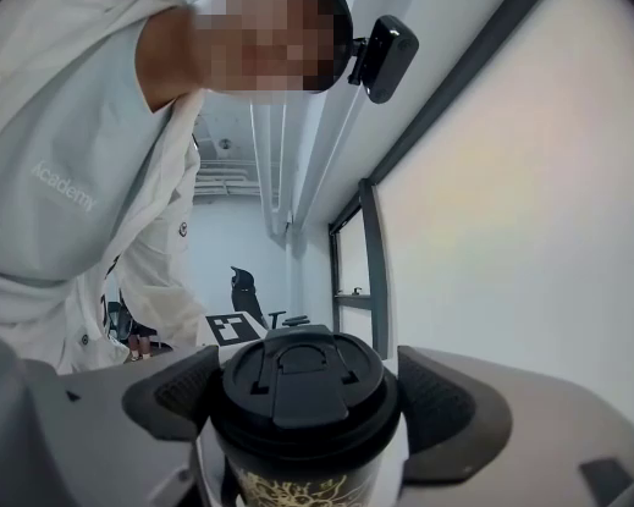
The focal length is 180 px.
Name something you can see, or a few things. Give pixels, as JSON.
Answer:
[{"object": "lid", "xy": [302, 379]}]

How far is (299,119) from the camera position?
1048mm

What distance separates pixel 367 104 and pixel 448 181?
0.529 metres

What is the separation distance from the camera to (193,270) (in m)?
2.690

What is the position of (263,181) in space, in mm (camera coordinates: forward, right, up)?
(1704, -524, 719)

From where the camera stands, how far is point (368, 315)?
1424 millimetres

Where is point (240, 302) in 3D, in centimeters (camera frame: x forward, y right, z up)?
(128.0, -57.7, -36.9)

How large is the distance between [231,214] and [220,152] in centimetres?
108.2

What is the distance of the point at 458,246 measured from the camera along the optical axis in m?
0.689

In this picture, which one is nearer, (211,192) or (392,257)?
(392,257)

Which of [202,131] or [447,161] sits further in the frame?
[202,131]

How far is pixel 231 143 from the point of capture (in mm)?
2236

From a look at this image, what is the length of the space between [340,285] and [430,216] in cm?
138.8

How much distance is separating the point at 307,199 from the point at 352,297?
1205mm

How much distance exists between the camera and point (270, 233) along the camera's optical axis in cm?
303.8

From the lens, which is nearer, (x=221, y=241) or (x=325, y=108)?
(x=325, y=108)

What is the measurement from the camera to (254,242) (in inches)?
118.45

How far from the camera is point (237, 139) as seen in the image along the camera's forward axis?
2.199m
